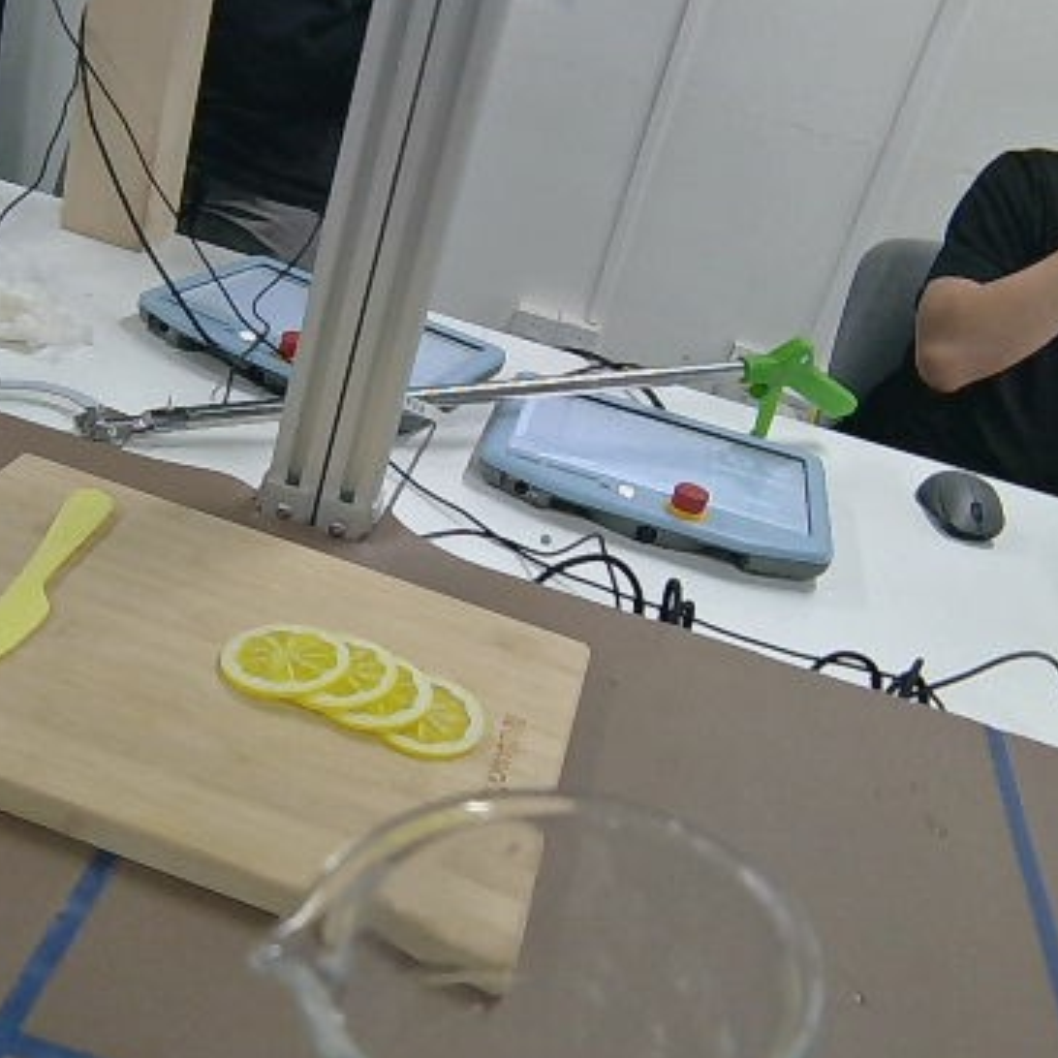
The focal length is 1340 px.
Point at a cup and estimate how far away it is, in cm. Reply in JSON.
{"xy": [544, 980], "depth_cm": 16.0}
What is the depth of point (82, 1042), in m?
0.447
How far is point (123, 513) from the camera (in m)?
0.707
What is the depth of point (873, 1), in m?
2.361
